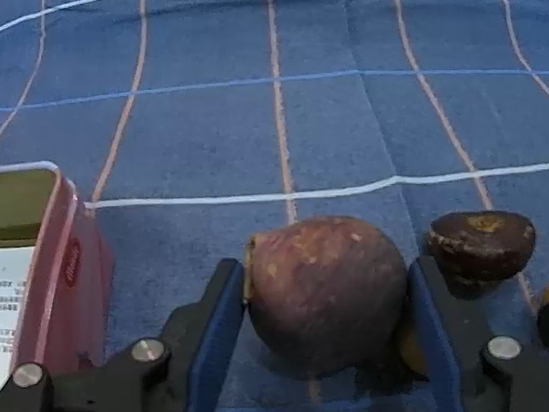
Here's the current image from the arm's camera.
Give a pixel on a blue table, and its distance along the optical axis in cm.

<339, 105>, 22.8cm

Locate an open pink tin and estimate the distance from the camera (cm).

<64, 277>, 10.9cm

